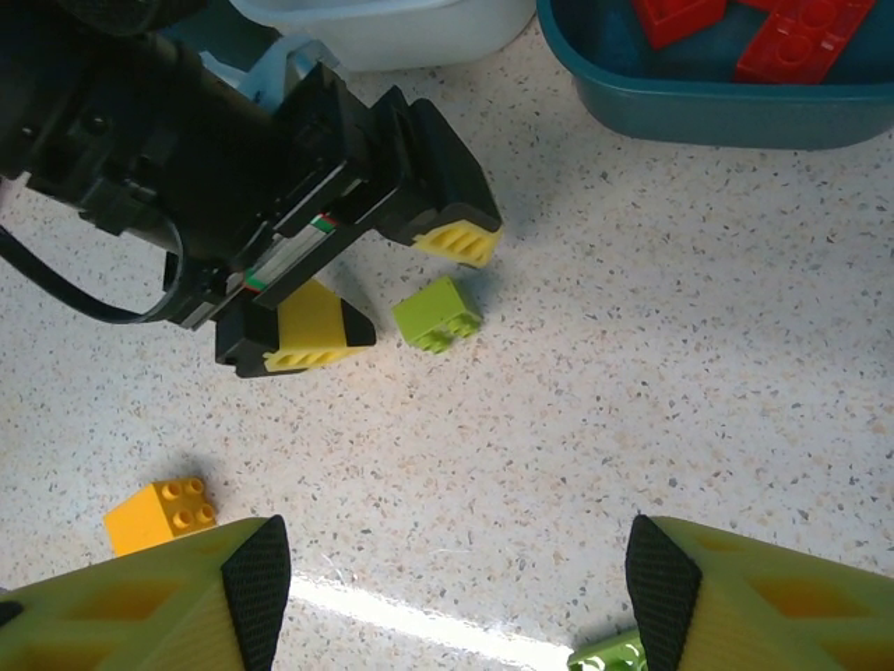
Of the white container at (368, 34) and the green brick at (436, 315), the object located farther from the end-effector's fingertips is the white container.
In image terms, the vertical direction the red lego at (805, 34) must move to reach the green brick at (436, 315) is down.
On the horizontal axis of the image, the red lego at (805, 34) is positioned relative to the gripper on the right.
